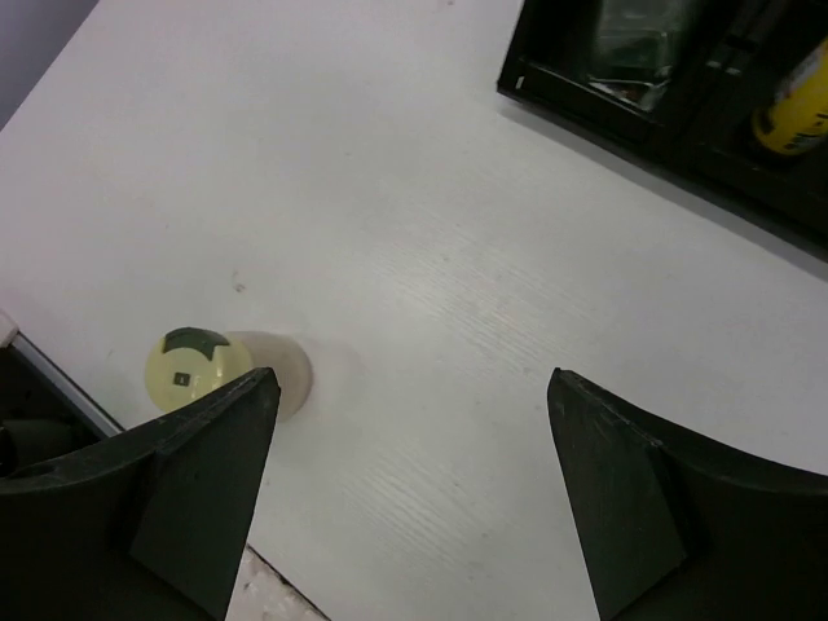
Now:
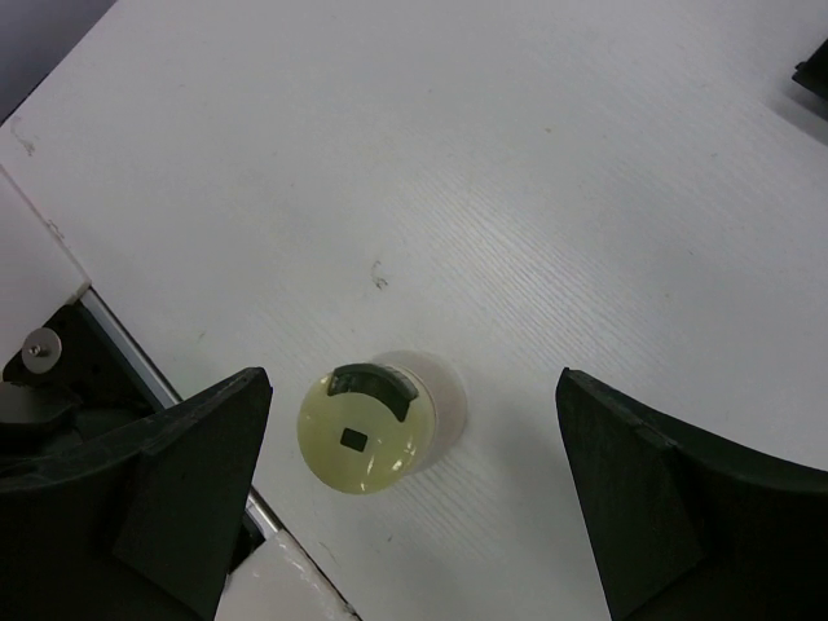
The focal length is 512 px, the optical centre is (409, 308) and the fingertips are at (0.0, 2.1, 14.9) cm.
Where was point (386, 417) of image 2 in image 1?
[200, 359]
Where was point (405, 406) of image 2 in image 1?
[212, 349]
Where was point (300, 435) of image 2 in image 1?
[147, 383]
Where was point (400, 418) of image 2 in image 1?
[209, 358]
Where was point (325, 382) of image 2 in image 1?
[160, 344]
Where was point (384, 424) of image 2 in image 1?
[200, 365]
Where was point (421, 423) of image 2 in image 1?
[229, 360]
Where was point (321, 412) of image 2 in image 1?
[159, 365]
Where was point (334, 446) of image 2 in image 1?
[169, 386]
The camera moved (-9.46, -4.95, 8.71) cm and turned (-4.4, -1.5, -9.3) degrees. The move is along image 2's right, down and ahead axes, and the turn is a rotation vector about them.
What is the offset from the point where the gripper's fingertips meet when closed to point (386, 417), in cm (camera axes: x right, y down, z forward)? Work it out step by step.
Same point in image 1: (200, 359)
Lens distortion: small
With the camera's turn undone = (200, 359) rotated by (4.4, 1.5, 9.3) degrees = (214, 286)
Shift in x = 214 - 386 = -172 px
Pixels from centre = 214 - 409 = -195 px
Depth = (focal length * move right - pixels from centre * move ahead) / shift = (512 * (-9.46) - (-195) * 8.71) / (-172) = (-4843.52 - (-1698.45)) / (-172) = -3145.07 / (-172) = 18.3 cm
Right of the camera = (x - centre x) * depth / focal length = (386 - 409) * 18.3 / 512 = -0.8 cm
Down from the camera = (y - centre y) * depth / focal length = (417 - 308) * 18.3 / 512 = 3.9 cm
Offset = (right, down, depth) - fingertips = (-0.8, 3.9, 18.3) - (0.0, 2.1, 14.9) = (-0.8, 1.8, 3.4) cm
Between the fingers? no
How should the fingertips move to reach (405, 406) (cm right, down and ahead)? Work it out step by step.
Same point in image 1: (212, 349)
Lens distortion: small
With the camera's turn undone = (212, 349) rotated by (4.4, 1.5, 9.3) degrees = (227, 279)
Shift in x = 227 - 405 = -178 px
Pixels from centre = 227 - 409 = -182 px
Depth = (focal length * move right - pixels from centre * move ahead) / shift = (512 * (-9.46) - (-182) * 8.71) / (-178) = (-4843.52 - (-1585.22)) / (-178) = -3258.3 / (-178) = 18.3 cm
Right of the camera = (x - centre x) * depth / focal length = (405 - 409) * 18.3 / 512 = -0.1 cm
Down from the camera = (y - centre y) * depth / focal length = (406 - 308) * 18.3 / 512 = 3.5 cm
Offset = (right, down, depth) - fingertips = (-0.1, 3.5, 18.3) - (0.0, 2.1, 14.9) = (-0.1, 1.4, 3.4) cm
Between the fingers? no
